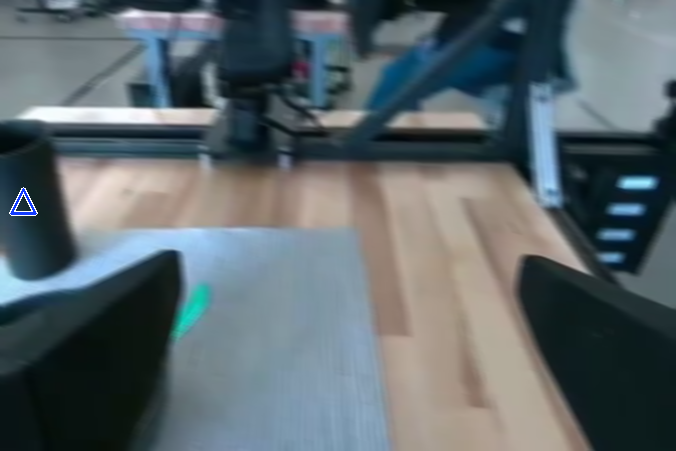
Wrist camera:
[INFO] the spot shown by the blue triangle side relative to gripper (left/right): left
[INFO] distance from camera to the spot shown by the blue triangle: 15in
